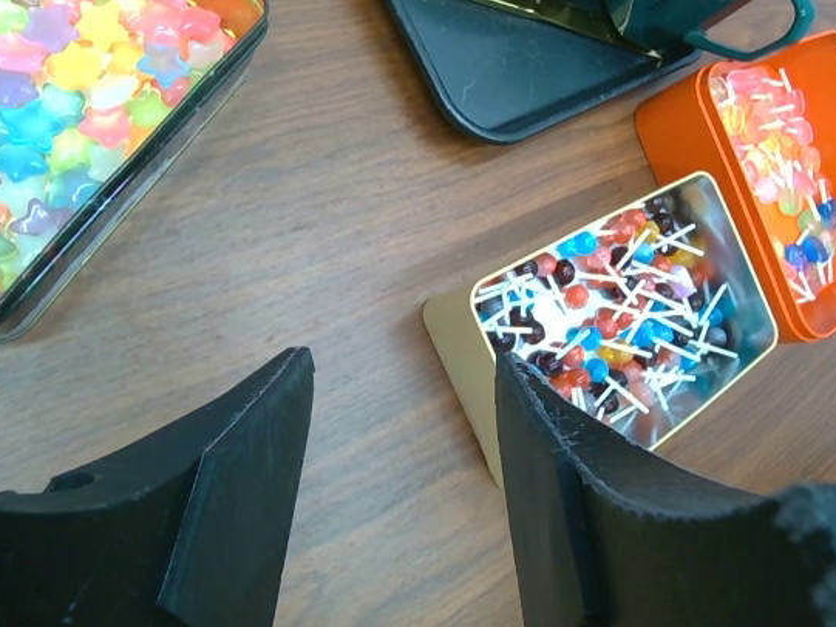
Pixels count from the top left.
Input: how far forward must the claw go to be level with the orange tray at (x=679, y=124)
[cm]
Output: The orange tray at (x=679, y=124) is 23.6 centimeters ahead.
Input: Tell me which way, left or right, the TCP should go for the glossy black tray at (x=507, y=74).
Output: I'd say right.
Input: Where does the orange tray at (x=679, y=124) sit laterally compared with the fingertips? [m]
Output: 0.163 meters to the right, approximately.
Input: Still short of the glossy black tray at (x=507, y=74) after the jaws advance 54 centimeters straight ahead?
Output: Nope
